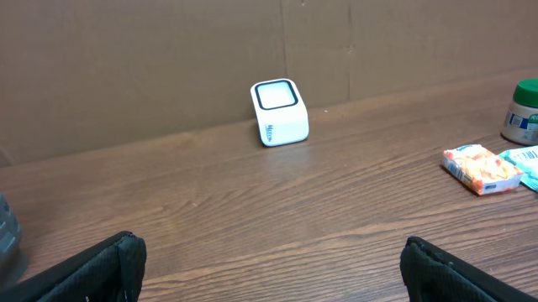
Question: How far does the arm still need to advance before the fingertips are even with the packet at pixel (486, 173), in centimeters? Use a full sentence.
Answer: Looking down the gripper's axis, the fingertips are behind the packet at pixel (486, 173) by 21.5 centimeters.

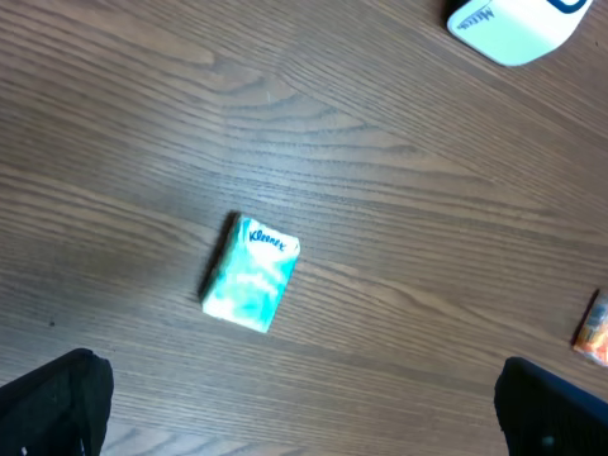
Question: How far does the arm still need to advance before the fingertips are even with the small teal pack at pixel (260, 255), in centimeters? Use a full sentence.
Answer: Looking down the gripper's axis, the fingertips are behind the small teal pack at pixel (260, 255) by 18.7 centimeters.

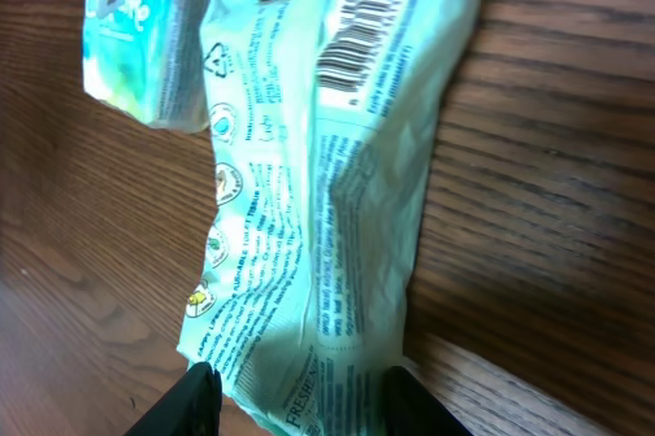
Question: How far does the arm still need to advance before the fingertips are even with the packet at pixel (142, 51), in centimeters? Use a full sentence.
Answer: Looking down the gripper's axis, the fingertips are behind the packet at pixel (142, 51) by 6.4 centimeters.

